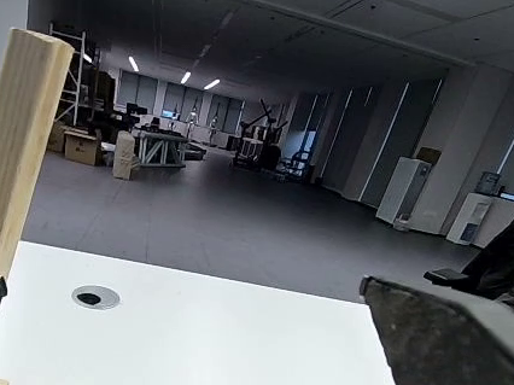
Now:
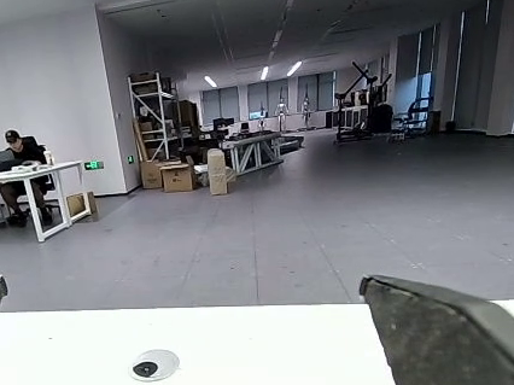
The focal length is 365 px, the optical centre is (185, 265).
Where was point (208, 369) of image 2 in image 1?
[146, 309]
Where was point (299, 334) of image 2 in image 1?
[219, 297]
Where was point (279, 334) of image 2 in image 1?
[203, 294]
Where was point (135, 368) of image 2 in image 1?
[78, 296]
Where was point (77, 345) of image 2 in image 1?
[12, 268]
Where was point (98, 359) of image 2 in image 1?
[38, 283]
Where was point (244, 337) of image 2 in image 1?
[175, 291]
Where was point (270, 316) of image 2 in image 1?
[195, 280]
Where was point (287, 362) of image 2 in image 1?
[211, 314]
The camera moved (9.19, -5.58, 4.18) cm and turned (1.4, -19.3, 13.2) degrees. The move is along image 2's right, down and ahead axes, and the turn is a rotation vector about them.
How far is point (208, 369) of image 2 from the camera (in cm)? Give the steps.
Match in image 1: (146, 309)
Lens distortion: small
With the camera's turn undone = (146, 309) rotated by (-1.4, 19.3, -13.2) degrees = (282, 313)
Parallax in x = 282 - 208 = 74 px
Pixels from centre = 282 - 185 = 97 px
Depth = (focal length * move right - pixels from centre * move ahead) / parallax = (365 * 9.19 - 97 * 4.18) / 74 = (3354.35 - 405.46) / 74 = 2948.89 / 74 = 39.8 cm
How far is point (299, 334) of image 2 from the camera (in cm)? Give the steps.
Match in image 1: (219, 297)
Lens distortion: small
With the camera's turn undone = (219, 297) rotated by (-1.4, 19.3, -13.2) degrees = (360, 285)
Parallax in x = 360 - 299 = 61 px
Pixels from centre = 360 - 185 = 175 px
Depth = (focal length * move right - pixels from centre * move ahead) / parallax = (365 * 9.19 - 175 * 4.18) / 61 = (3354.35 - 731.5) / 61 = 2622.85 / 61 = 43.0 cm
